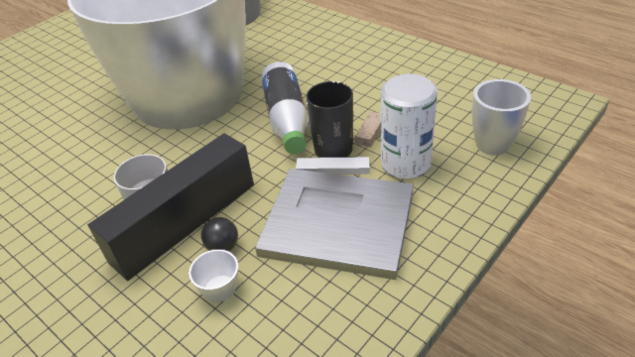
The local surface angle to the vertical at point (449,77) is 90°.
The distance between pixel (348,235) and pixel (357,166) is 12.4 cm.
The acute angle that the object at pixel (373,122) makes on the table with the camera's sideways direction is 66°.
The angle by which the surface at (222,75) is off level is 79°.
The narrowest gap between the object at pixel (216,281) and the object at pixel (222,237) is 1.4 cm.
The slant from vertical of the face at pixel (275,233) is 90°.
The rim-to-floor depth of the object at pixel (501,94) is 8.1 cm.
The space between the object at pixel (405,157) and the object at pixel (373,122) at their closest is 2.4 cm.
